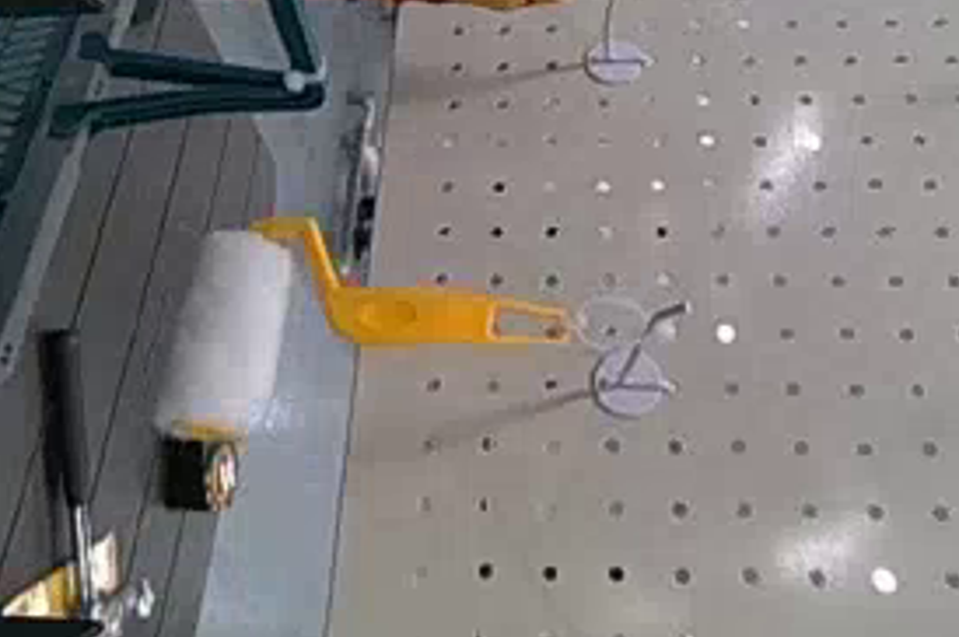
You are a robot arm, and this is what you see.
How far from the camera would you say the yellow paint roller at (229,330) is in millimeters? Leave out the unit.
287
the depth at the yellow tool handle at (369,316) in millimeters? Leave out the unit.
297
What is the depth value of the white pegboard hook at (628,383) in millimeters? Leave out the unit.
364
